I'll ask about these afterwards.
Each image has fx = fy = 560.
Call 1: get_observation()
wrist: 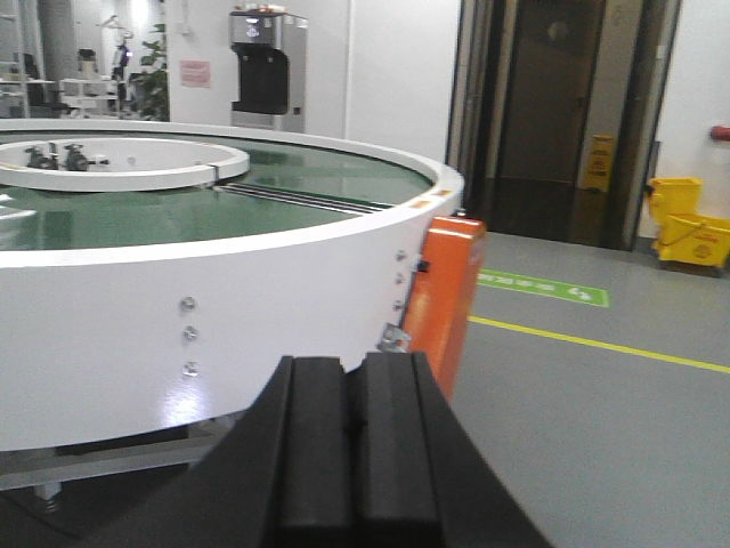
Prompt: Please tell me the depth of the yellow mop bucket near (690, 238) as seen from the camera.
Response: 3.517 m.

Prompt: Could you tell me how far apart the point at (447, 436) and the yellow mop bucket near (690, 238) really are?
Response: 4.005 m.

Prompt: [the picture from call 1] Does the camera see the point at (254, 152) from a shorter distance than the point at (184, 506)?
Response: No.

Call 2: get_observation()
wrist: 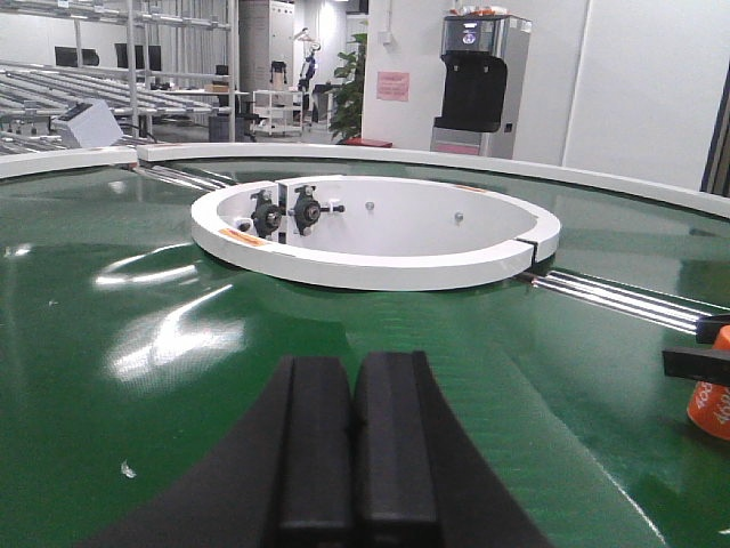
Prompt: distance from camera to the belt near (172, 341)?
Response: 0.517 m.

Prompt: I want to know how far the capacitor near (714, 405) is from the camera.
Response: 0.425 m.

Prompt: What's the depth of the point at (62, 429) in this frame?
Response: 0.385 m.

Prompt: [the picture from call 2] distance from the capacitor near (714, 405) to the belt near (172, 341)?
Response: 0.449 m.

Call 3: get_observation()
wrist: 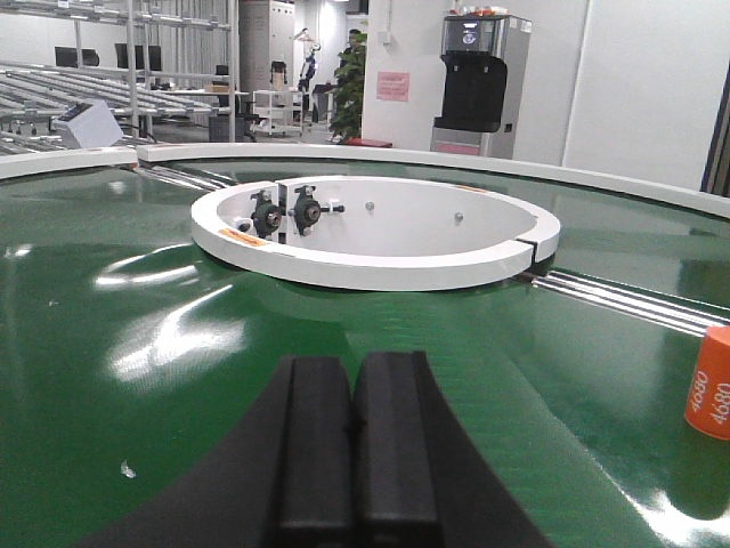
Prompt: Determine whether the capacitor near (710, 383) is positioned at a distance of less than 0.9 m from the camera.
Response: Yes.

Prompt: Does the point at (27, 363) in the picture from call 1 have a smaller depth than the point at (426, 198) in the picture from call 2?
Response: Yes.

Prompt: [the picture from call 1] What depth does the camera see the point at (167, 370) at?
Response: 0.706 m.

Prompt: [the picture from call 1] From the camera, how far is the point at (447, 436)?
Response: 0.095 m.

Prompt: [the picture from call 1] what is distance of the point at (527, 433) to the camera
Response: 1.800 m.

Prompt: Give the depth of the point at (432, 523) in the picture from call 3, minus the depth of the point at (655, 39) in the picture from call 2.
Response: -3.032 m.

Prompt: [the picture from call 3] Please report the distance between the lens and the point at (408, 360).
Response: 0.109 m.

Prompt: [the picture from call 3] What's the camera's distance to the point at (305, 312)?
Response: 0.602 m.

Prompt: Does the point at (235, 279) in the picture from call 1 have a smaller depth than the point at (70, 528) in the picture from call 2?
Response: No.

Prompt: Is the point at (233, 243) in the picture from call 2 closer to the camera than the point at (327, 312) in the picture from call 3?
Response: No.

